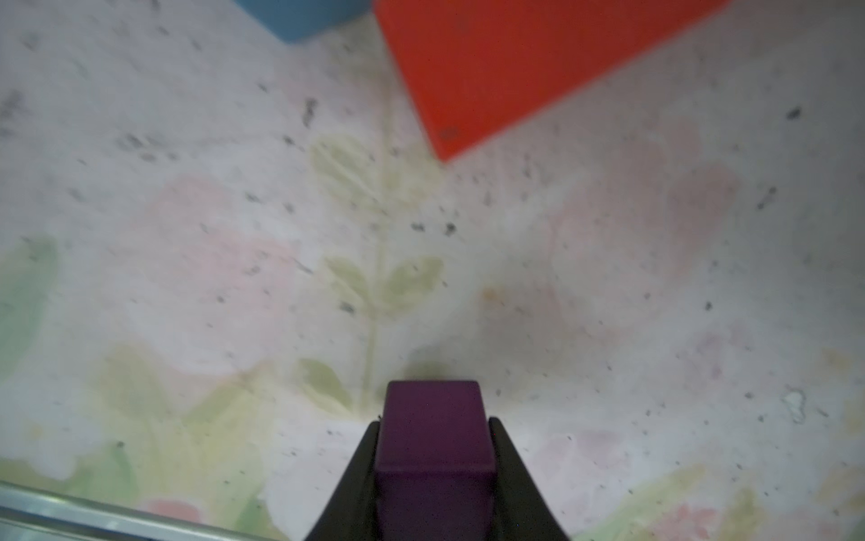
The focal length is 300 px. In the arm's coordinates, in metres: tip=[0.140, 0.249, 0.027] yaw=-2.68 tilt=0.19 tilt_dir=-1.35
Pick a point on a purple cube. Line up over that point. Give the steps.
Purple cube: pixel (434, 453)
Going straight down, the gripper lands at: (430, 439)
Offset right in the image: about 0.000 m
Offset up in the image: about 0.011 m, ignoring height (the point only appears below the landing spot because of the viewpoint)
Image right, in the arm's axes = (cos(yaw), sin(yaw)) = (cos(-2.68), sin(-2.68)) = (-0.895, -0.445)
Image up, in the arm's axes = (-sin(yaw), cos(yaw)) = (0.445, -0.895)
Move = offset right * image right + offset up * image up = 0.000 * (-0.895, -0.445) + 0.011 * (0.445, -0.895) = (0.005, -0.010) m
New position = tip + move = (0.140, 0.249) + (0.005, -0.010) = (0.145, 0.239) m
Distance to move = sqrt(0.005^2 + (-0.010)^2) = 0.011 m
Lined up before the move (within 0.02 m)? 0.011 < 0.02, so yes
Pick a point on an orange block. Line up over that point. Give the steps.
Orange block: pixel (491, 59)
Going straight down, the gripper lands at: (430, 439)
Offset right in the image: about 0.011 m
Offset up in the image: about 0.093 m
Image right, in the arm's axes = (cos(yaw), sin(yaw)) = (cos(-2.68), sin(-2.68)) = (-0.895, -0.445)
Image up, in the arm's axes = (-sin(yaw), cos(yaw)) = (0.445, -0.895)
Move = offset right * image right + offset up * image up = 0.011 * (-0.895, -0.445) + 0.093 * (0.445, -0.895) = (0.032, -0.088) m
New position = tip + move = (0.140, 0.249) + (0.032, -0.088) = (0.172, 0.161) m
Distance to move = sqrt(0.032^2 + (-0.088)^2) = 0.094 m
Lined up before the move (within 0.02 m)? 0.094 >= 0.02, so no
